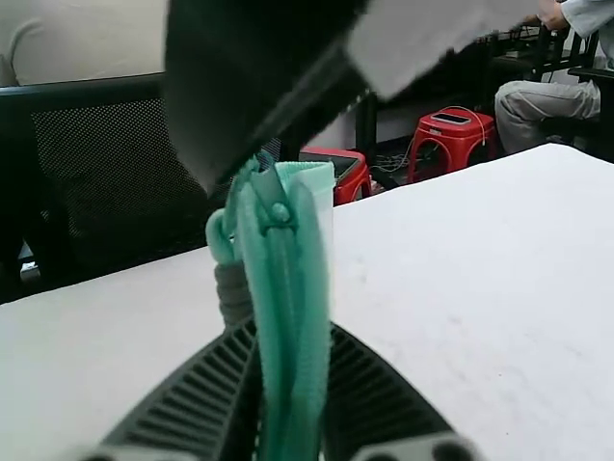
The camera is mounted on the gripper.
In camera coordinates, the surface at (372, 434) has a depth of 0.086 m.
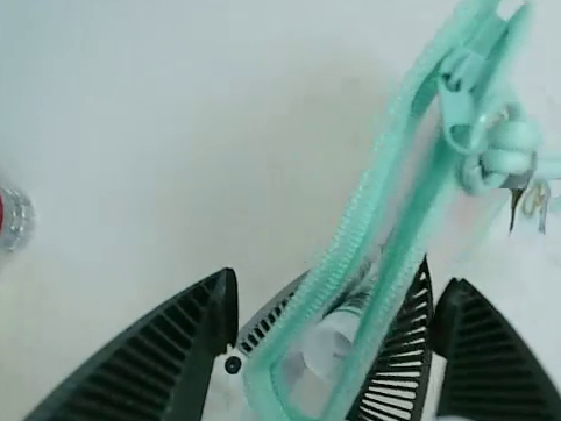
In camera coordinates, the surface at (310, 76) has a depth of 0.370 m.
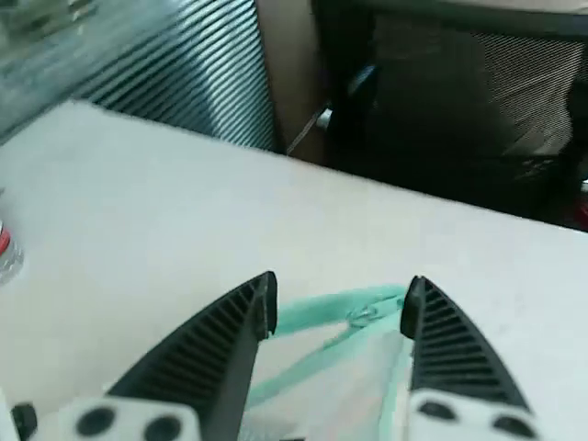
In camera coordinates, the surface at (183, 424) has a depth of 0.071 m.
